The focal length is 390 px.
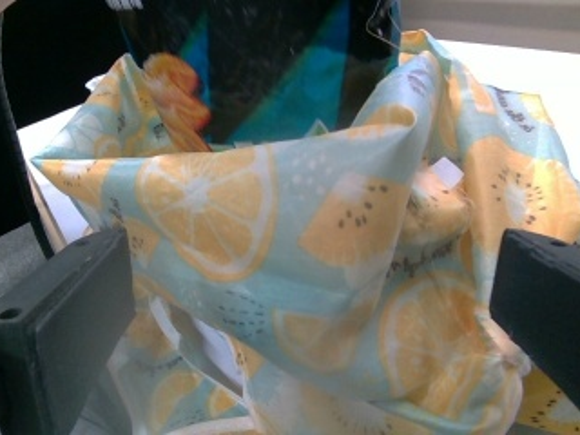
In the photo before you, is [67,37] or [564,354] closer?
[564,354]

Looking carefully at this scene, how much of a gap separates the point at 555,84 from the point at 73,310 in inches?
18.16

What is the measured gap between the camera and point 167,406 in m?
0.185

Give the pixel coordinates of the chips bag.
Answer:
(272, 62)

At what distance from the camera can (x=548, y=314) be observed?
0.078 m

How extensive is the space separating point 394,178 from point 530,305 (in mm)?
39

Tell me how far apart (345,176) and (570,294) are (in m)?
0.049

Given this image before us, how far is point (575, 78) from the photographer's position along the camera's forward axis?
0.392m

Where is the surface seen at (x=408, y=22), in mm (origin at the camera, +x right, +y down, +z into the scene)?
(482, -795, 1618)

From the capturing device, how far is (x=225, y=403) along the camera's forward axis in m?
0.180

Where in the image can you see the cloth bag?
[281,245]

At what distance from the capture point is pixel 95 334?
0.074 m

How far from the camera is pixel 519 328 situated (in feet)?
0.285

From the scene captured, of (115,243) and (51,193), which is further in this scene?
(51,193)

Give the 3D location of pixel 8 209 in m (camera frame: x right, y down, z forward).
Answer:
(-1.000, -0.029, 1.346)

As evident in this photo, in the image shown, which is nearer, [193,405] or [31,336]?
[31,336]

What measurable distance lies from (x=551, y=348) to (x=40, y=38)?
131.9cm

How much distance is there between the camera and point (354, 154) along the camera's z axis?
9.4 centimetres

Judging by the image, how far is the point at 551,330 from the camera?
7.8 centimetres
